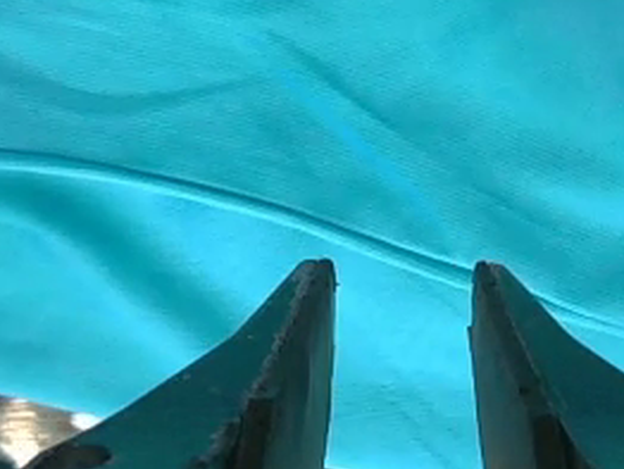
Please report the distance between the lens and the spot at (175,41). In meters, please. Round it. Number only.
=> 0.21
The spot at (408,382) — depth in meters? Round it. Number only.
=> 0.26
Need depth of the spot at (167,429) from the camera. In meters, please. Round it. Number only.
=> 0.09
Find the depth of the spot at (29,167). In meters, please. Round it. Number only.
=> 0.23
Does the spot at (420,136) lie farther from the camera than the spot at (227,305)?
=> No.
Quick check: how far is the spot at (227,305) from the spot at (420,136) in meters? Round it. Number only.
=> 0.07
